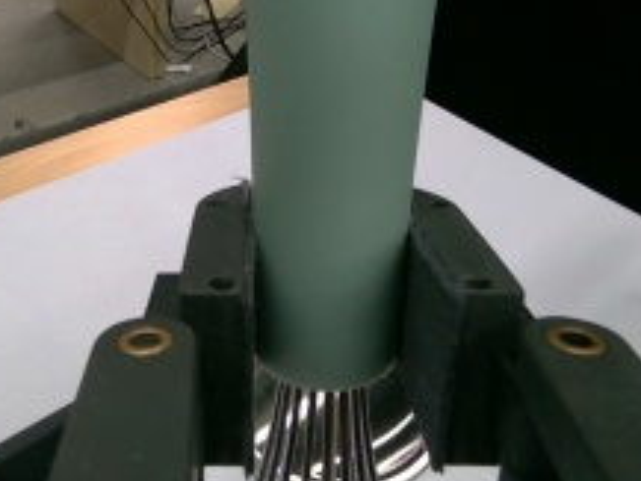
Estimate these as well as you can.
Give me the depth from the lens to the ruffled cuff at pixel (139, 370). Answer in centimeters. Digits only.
Not in the image.
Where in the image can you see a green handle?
(335, 143)
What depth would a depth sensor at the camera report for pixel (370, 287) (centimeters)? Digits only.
9.2
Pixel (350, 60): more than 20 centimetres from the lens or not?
No.
